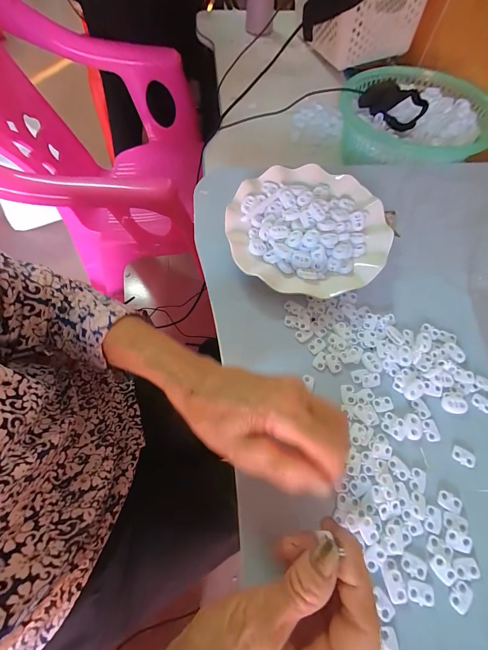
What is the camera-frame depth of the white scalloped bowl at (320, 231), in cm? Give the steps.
Opposite edges: (225, 234), (394, 234)
Actual size across the line of sight ≈ 19.7 cm
Size in the image = 394 - 225 = 169 px
Focal length ≈ 280 px
Distance = focal length × actual size / size in the image = 280 × 19.7 / 169 = 32.6 cm
